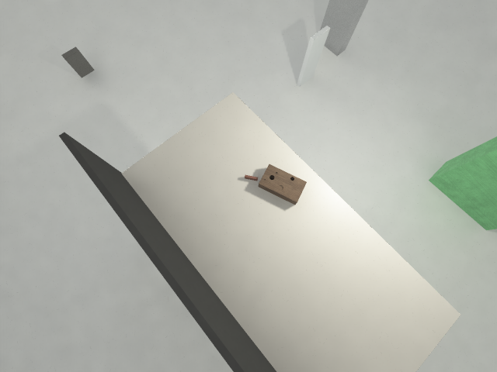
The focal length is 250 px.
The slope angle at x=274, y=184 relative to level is 1 degree.
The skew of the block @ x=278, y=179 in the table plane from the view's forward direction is 64 degrees.
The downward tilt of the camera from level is 73 degrees.
